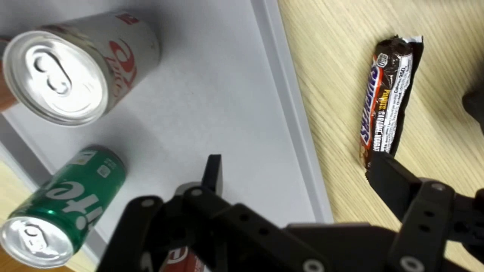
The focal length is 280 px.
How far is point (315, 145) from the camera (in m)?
0.29
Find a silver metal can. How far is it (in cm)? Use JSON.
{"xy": [95, 64], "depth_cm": 14.6}
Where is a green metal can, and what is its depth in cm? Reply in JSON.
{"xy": [72, 204], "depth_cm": 22.1}
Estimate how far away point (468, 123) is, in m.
0.28
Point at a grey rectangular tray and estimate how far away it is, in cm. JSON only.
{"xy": [227, 105], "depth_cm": 26.9}
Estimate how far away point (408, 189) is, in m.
0.12
